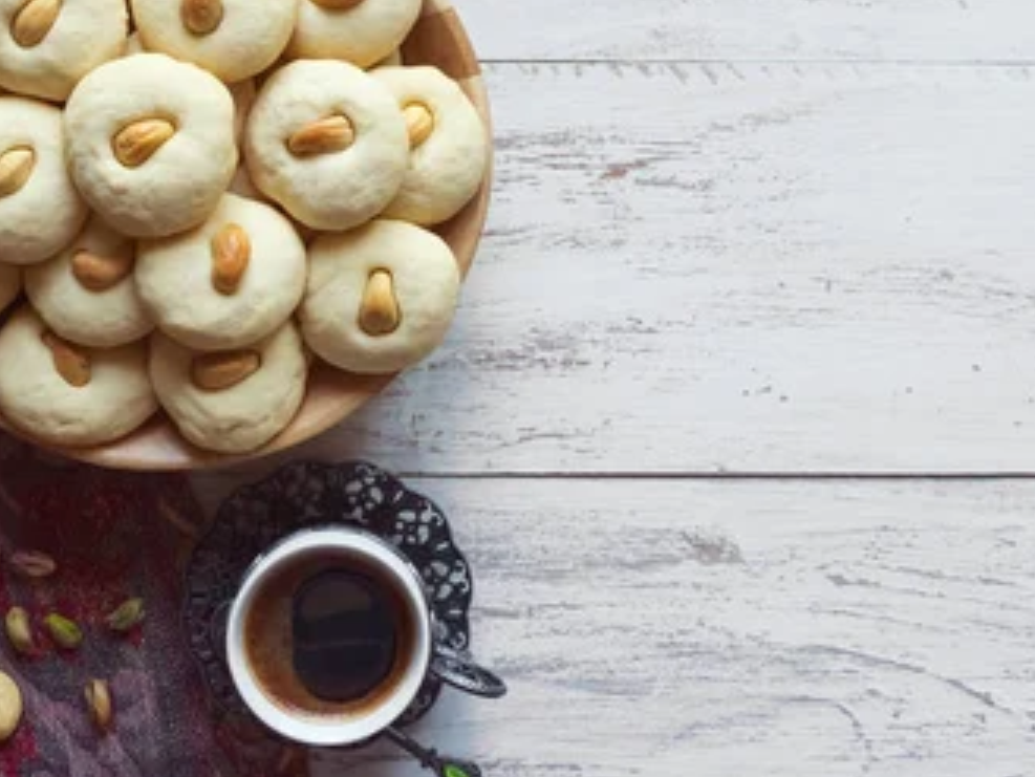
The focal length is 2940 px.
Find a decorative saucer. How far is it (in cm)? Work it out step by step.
Location: (322, 508)
Edges: (187, 580), (451, 539)
Size in pixels = sqrt((451 - 187)**2 + (580 - 539)**2) = 267 px
Actual size ~ 10.1 cm
Depth = focal length * actual size / size in pixels = 2940 * 10.1 / 267 = 111.2 cm
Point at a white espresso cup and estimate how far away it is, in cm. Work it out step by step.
Location: (275, 655)
Edges: (297, 740), (353, 526)
Size in pixels = sqrt((353 - 297)**2 + (740 - 526)**2) = 221 px
Actual size ~ 8.0 cm
Depth = focal length * actual size / size in pixels = 2940 * 8.0 / 221 = 106.4 cm
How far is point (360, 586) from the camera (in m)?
1.079
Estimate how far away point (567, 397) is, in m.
1.147
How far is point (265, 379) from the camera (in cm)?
103.5
